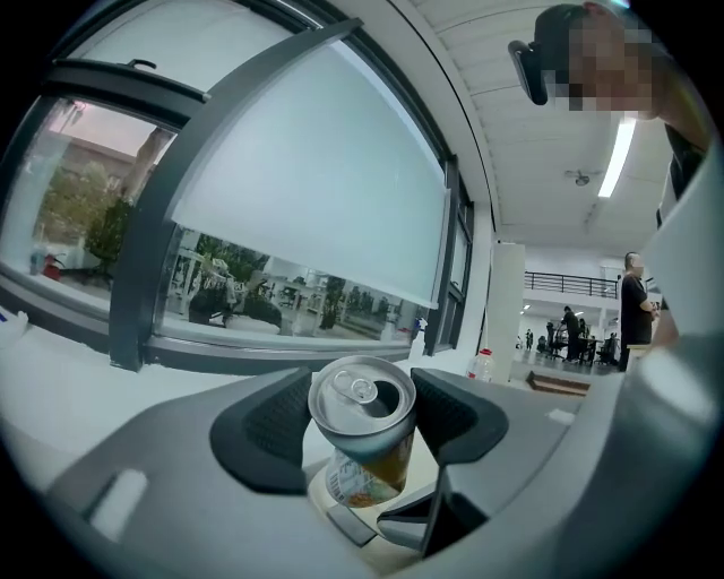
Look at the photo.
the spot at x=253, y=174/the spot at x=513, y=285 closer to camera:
The spot at x=253, y=174.
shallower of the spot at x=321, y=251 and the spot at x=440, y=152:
The spot at x=321, y=251.
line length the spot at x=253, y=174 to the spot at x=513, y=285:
257.9 cm.
